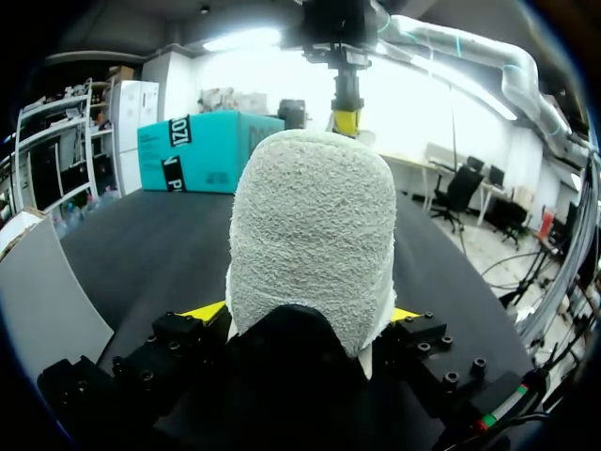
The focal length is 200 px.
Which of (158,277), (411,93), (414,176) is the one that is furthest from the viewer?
(414,176)

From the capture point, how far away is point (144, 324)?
102mm

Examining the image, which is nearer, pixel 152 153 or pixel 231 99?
pixel 152 153

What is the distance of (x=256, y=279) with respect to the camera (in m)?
0.065

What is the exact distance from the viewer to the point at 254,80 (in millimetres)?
2465

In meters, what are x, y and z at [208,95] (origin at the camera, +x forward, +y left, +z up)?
(2.604, 1.627, 2.372)

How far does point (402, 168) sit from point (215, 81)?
11.770ft

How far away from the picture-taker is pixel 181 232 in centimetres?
22.3

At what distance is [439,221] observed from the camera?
2.350 meters

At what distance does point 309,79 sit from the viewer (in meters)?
2.401

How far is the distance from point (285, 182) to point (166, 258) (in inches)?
7.19

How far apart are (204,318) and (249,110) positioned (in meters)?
3.044

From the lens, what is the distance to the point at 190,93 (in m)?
2.567

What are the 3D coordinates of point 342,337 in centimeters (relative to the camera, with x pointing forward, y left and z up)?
(6.5, -1.5, -4.0)

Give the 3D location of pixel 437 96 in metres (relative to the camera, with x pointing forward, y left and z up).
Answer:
(2.201, -2.342, 2.306)

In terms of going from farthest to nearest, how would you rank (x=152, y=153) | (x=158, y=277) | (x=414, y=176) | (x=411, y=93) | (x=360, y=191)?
(x=414, y=176)
(x=411, y=93)
(x=152, y=153)
(x=158, y=277)
(x=360, y=191)

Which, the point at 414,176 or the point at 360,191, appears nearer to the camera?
the point at 360,191

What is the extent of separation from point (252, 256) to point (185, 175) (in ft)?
1.230

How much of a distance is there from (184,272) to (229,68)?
3.743m

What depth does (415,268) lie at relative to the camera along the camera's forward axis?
196mm

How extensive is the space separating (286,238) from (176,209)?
300 mm

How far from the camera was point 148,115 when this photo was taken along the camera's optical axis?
1.993m

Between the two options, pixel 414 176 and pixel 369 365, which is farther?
pixel 414 176
